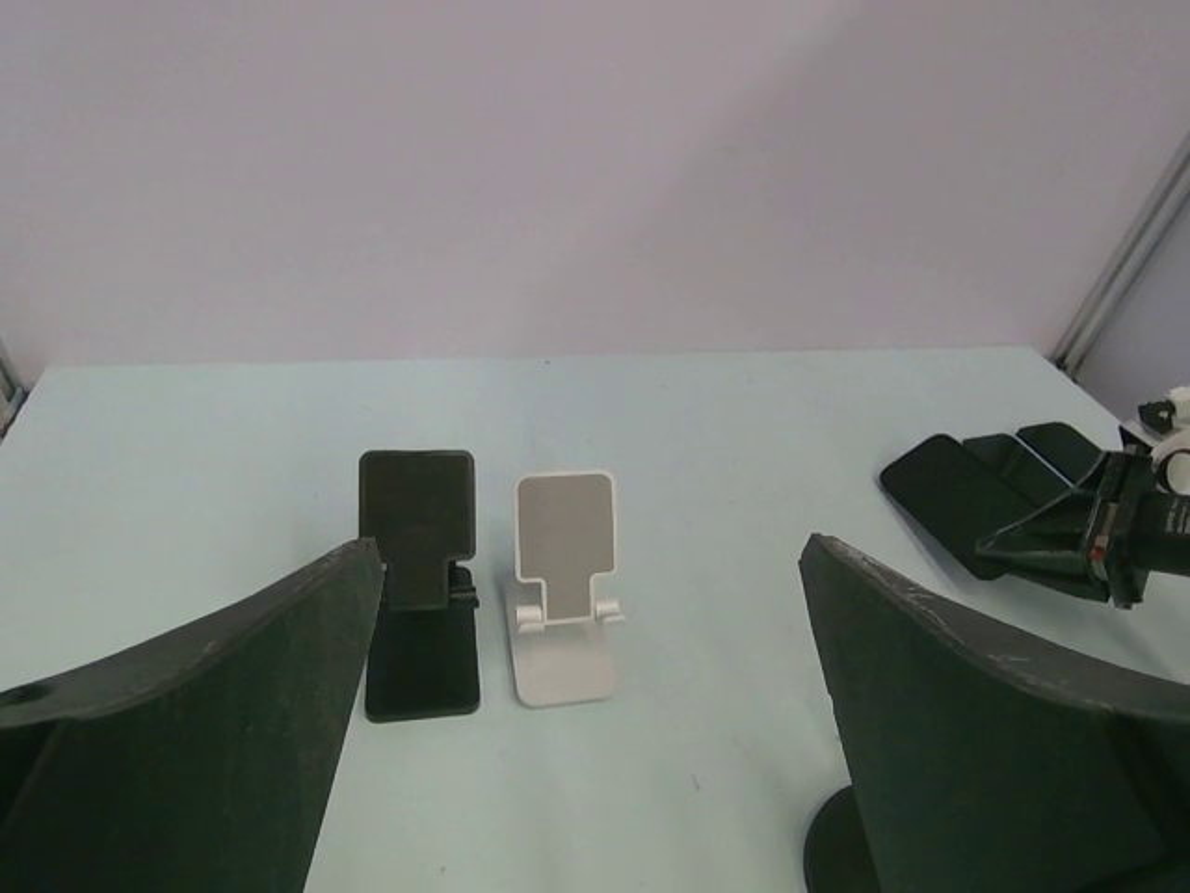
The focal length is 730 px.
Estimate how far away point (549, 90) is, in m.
0.59
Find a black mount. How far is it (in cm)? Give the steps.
Position in the image: (415, 493)
Endpoints: (416, 452), (421, 718)
Apparent size = sqrt((421 - 416)^2 + (718 - 452)^2) = 266 px
Real size ≈ 16.3 cm
Depth = focal length * real size / apparent size = 730 * 16.3 / 266 = 44.7 cm
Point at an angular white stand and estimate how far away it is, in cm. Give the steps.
Position in the image: (564, 665)
Endpoints: (554, 475), (571, 701)
Apparent size = sqrt((571 - 554)^2 + (701 - 475)^2) = 227 px
Real size ≈ 14.7 cm
Depth = focal length * real size / apparent size = 730 * 14.7 / 227 = 47.3 cm
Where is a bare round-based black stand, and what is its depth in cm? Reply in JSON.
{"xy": [837, 854], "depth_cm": 40.5}
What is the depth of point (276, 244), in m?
0.62
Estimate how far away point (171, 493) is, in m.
0.56
